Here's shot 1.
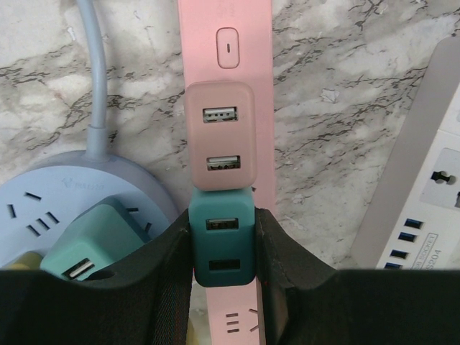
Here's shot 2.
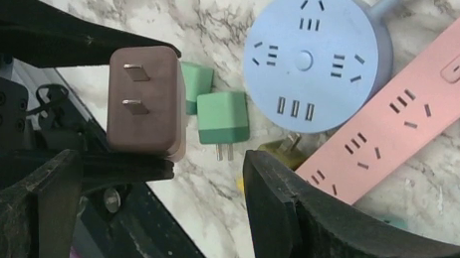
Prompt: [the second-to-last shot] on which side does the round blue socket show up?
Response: left

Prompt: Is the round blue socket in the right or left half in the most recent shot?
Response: right

